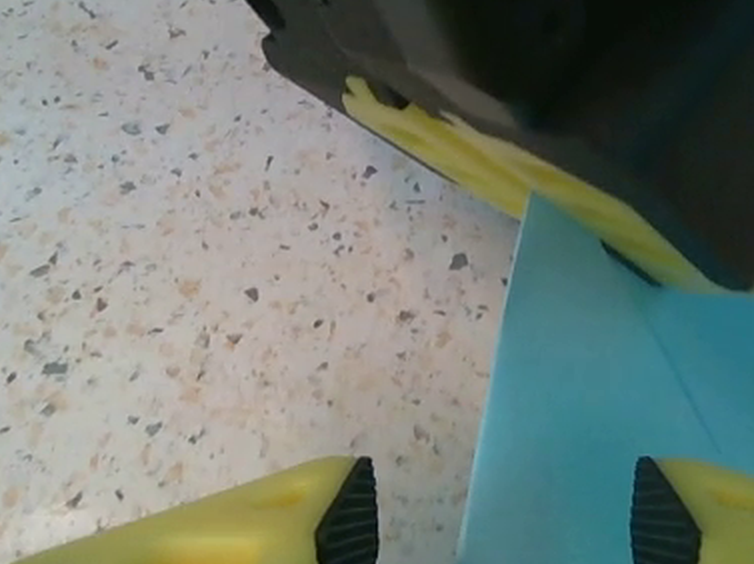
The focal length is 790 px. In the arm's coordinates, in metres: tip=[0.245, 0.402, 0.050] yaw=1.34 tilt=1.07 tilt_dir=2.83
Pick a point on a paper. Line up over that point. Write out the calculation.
Paper: at (555, 543)
Where the gripper would land: (474, 545)
Offset right in the image ≈ 0.012 m
Offset up in the image ≈ 0.000 m
Image right, in the arm's axes = (cos(yaw), sin(yaw)) = (cos(1.34), sin(1.34)) = (0.229, 0.973)
Image up, in the arm's axes = (-sin(yaw), cos(yaw)) = (-0.973, 0.229)
Move = offset right × image right + offset up × image up = 0.012 × (0.229, 0.973) + 0.000 × (-0.973, 0.229) = (0.003, 0.012) m
Goal = tip + move = (0.245, 0.402) + (0.003, 0.012) = (0.248, 0.414) m
Distance to move = √(0.003² + 0.012²) = 0.012 m
Lined up before the move (within 0.02 m)? 0.012 < 0.02, so yes
